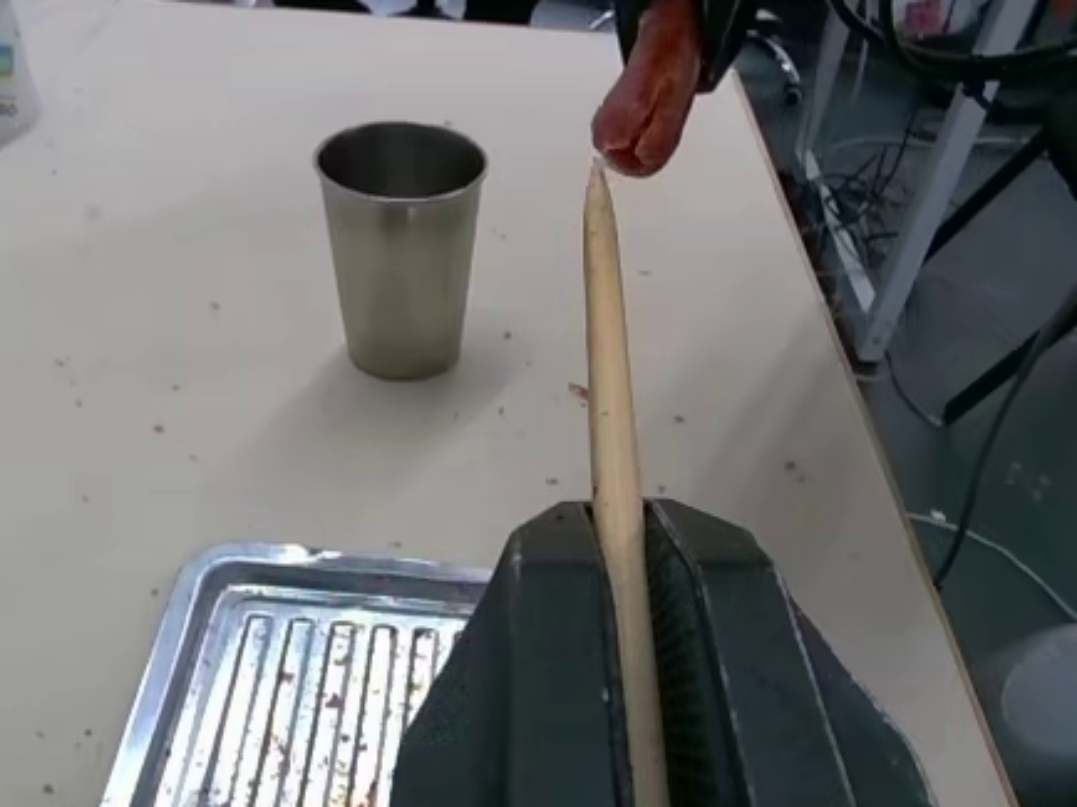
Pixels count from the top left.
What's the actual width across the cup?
Roughly 2.0 inches.
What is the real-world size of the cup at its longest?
Roughly 3.8 inches.
